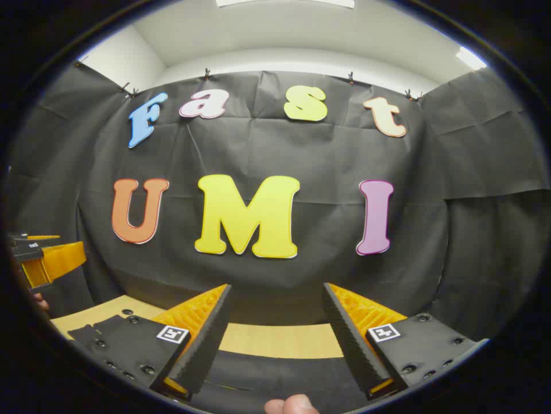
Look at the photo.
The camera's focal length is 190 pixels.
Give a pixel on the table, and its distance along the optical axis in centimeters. (281,340), 48 centimetres
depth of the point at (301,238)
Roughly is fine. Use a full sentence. Measured from the camera, the point at (301,238) is 60 centimetres away.
